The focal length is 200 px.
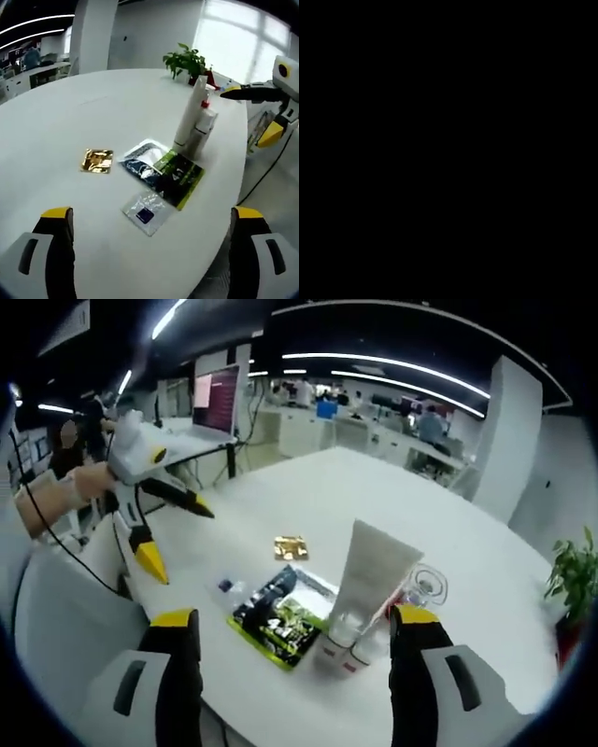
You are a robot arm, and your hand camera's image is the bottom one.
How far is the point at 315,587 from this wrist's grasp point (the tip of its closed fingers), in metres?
0.195

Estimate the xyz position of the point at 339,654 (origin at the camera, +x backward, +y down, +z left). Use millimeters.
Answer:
(-171, 136, -46)

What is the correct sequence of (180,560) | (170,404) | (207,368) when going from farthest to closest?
(170,404) → (207,368) → (180,560)

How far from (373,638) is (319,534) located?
308 mm

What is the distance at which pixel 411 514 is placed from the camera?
0.556 metres

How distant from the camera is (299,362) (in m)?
3.892

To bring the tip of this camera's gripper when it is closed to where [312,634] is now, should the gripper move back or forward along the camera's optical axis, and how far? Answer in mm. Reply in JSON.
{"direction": "forward", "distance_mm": 118}

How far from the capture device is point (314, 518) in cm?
48.8

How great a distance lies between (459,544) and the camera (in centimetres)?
45.0

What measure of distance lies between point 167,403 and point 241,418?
2.368m

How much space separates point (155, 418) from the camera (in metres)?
1.040

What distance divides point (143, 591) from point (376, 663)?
394mm

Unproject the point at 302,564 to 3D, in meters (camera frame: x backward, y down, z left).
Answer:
(-0.361, 0.075, -0.012)

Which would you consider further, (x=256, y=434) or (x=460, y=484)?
(x=256, y=434)

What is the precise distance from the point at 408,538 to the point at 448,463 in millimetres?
1950

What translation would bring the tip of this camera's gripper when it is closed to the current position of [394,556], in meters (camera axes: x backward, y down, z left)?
(-0.011, -0.030, -0.065)

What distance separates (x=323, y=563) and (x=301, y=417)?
267.3 centimetres

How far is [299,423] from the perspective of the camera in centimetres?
257.9

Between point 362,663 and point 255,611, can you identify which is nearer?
point 362,663

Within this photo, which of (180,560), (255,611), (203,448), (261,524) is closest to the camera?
(255,611)

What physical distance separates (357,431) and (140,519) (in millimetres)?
2039

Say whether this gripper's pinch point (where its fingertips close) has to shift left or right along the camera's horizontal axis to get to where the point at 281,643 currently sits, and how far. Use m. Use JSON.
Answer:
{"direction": "left", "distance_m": 0.032}

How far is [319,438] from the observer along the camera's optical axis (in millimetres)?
2463

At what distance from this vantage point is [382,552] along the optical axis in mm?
144

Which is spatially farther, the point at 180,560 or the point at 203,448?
the point at 203,448

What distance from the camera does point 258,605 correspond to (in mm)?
278

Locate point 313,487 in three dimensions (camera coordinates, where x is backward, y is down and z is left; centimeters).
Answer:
(-63.0, -11.9, -5.9)
